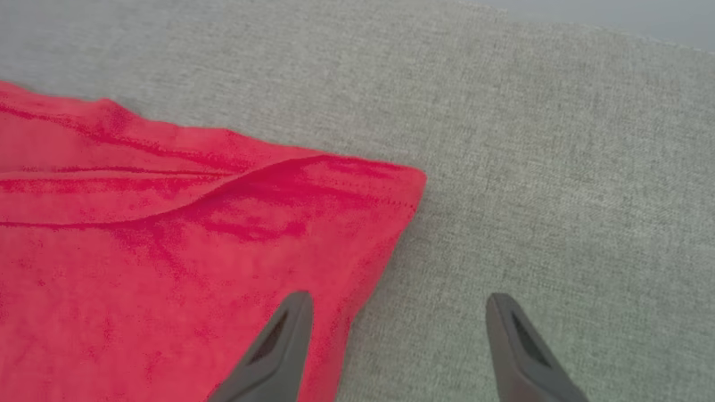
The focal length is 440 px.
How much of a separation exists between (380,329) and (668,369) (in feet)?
0.344

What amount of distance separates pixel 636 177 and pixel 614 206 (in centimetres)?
1.7

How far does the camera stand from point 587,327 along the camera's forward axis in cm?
15.4

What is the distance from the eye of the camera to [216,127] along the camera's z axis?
0.660 feet

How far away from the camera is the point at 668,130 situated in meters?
0.181

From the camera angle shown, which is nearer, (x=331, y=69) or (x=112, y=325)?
(x=112, y=325)

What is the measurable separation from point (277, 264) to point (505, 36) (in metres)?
0.148

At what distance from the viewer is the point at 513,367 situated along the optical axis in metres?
0.083

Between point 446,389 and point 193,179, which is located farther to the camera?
point 193,179

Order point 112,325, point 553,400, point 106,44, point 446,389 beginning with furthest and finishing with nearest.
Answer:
point 106,44 → point 112,325 → point 446,389 → point 553,400

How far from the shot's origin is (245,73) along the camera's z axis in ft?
0.698

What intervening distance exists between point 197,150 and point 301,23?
0.082m

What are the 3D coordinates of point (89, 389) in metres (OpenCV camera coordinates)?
(-0.100, 0.070, 0.167)

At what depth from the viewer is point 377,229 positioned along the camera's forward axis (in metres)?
0.172

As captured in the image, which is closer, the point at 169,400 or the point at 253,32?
the point at 169,400

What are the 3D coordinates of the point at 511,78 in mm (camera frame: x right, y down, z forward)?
(70, -55, 199)

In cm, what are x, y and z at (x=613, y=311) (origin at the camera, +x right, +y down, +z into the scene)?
(9.5, 4.1, 15.5)

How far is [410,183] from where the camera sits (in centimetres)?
17.6

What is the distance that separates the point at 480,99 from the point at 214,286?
0.137 meters

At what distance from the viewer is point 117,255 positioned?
0.186 meters

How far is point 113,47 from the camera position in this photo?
0.747 feet

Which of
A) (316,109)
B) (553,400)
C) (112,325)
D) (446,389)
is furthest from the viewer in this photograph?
(316,109)

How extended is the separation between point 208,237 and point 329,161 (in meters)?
0.058
